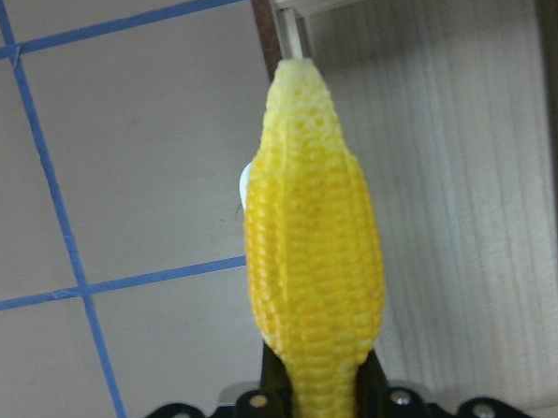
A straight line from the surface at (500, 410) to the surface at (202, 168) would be 14in long.
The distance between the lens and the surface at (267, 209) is 5in.
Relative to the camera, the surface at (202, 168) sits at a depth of 16in.
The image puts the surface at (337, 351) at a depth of 5in.
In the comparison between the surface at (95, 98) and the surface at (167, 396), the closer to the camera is the surface at (95, 98).
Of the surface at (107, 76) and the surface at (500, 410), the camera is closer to the surface at (500, 410).
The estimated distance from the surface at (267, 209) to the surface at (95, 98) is 13in.
